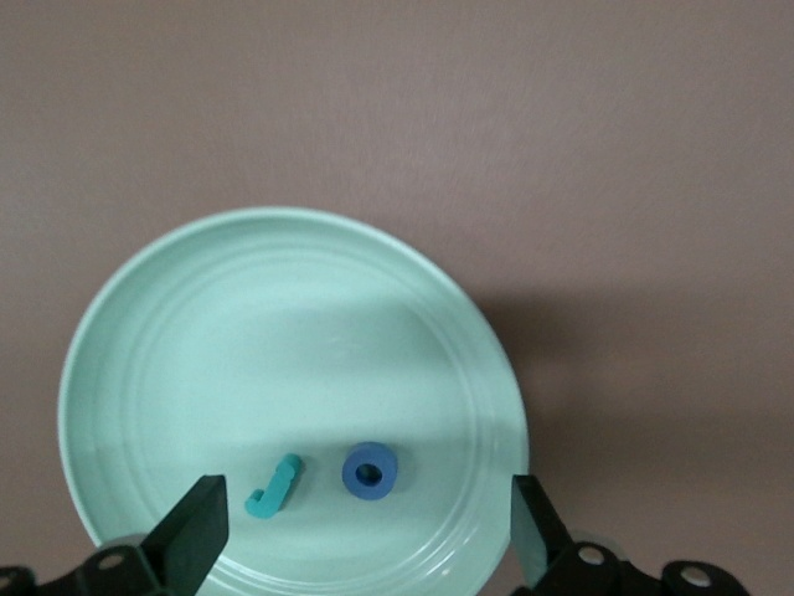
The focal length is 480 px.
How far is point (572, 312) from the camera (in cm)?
20.2
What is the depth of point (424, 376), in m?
0.204
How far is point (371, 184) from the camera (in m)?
0.203
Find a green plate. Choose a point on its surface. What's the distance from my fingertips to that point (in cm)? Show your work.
Where the fingertips would meet: pixel (370, 485), depth ≈ 16.4 cm
Green plate: pixel (187, 311), depth ≈ 21.0 cm
Forward = object depth - fingertip depth = 21.0 - 16.4 = 4.6 cm
Right of the fingertips ≈ -8.3 cm
Down from the fingertips ≈ -5.9 cm
Total distance = sqrt(forward^2 + right^2 + down^2) = sqrt(4.6^2 + (-8.3)^2 + (-5.9)^2) = 11.2 cm
